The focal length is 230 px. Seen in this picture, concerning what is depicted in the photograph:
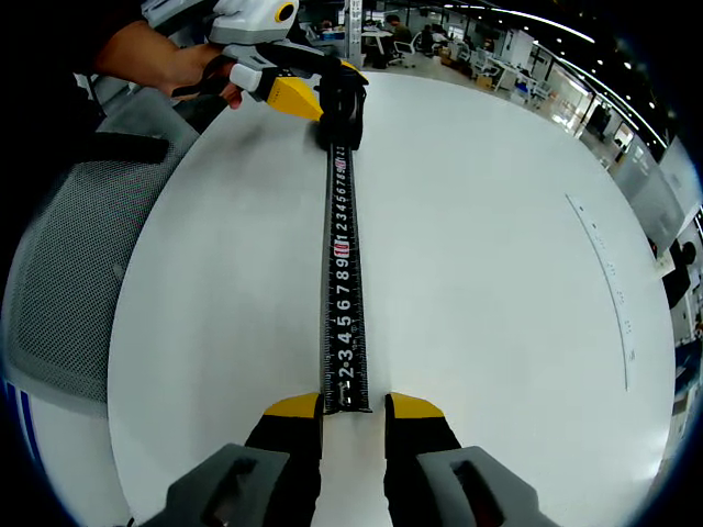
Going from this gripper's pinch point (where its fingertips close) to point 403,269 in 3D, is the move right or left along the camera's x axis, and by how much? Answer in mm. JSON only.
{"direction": "right", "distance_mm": 31}

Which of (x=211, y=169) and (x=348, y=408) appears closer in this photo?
(x=348, y=408)

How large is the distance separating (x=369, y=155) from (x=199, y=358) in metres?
0.24

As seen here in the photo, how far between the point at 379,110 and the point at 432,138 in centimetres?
9.6

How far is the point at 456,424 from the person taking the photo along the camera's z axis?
0.395 ft

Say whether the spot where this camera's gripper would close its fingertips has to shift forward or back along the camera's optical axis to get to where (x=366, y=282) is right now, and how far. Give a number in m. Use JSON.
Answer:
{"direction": "forward", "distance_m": 0.035}

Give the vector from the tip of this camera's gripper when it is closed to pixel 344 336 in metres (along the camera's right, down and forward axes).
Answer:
(-0.010, -0.029, 0.001)

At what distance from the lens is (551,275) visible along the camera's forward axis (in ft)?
0.55

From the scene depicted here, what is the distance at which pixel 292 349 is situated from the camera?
5.52 inches

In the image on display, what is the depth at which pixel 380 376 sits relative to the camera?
13.5cm

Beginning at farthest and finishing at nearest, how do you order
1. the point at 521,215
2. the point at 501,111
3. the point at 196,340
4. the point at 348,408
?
the point at 501,111 > the point at 521,215 > the point at 196,340 > the point at 348,408

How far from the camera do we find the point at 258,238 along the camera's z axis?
174mm

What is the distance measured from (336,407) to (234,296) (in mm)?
107

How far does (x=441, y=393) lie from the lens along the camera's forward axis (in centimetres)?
13.0

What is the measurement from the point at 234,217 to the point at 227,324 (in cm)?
9.7

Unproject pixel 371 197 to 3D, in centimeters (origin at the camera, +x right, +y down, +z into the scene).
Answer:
(1.4, -7.1, 19.3)

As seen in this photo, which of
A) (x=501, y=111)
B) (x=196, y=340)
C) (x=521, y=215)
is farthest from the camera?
(x=501, y=111)

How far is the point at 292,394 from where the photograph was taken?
0.422ft

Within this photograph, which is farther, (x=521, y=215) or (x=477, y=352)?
(x=521, y=215)

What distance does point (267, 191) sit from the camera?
0.20 m

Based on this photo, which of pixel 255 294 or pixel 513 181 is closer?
pixel 255 294

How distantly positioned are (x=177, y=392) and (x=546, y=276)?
33.1 centimetres

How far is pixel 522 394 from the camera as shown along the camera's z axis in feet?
0.41

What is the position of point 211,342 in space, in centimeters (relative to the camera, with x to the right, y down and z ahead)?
(-10.3, 4.6, 13.9)

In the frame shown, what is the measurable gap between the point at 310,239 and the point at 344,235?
0.100 ft

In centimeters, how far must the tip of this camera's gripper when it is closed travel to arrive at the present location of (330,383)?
2.4

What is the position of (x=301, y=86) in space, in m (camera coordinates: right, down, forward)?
(-0.039, -0.140, 0.123)
